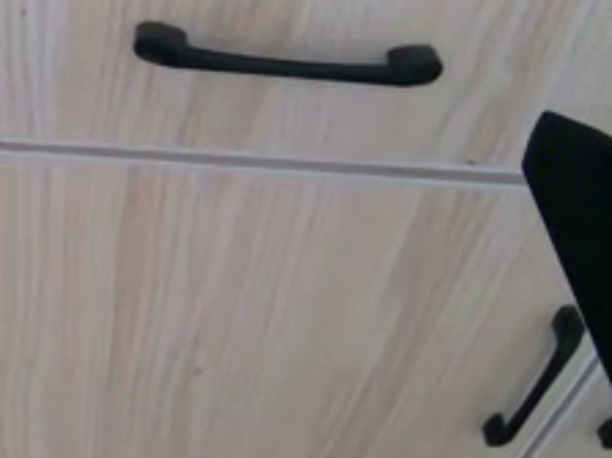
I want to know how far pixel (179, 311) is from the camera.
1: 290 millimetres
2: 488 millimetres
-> 2
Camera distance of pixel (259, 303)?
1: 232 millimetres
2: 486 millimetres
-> 2
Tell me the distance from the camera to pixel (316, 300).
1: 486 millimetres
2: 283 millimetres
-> 1
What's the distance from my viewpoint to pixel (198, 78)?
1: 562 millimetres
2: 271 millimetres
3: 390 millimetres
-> 3
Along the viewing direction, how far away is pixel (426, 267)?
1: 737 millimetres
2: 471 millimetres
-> 2
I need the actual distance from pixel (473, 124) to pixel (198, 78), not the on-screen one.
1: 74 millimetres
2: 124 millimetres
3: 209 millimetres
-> 2
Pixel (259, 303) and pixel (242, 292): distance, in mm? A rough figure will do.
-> 13 millimetres
